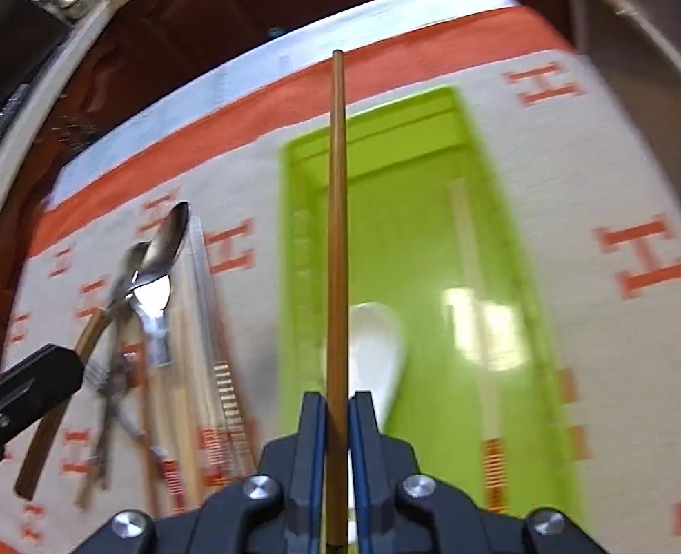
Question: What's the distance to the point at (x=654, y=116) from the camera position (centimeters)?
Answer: Maybe 63.6 cm.

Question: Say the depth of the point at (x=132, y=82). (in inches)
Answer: 34.0 in, roughly.

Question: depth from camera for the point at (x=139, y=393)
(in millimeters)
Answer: Approximately 285 mm.

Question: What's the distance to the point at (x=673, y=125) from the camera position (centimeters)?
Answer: I'd estimate 56.9 cm.

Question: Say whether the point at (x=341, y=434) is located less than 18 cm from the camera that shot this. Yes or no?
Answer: yes

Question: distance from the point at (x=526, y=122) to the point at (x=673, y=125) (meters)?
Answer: Best guess: 0.620 m.

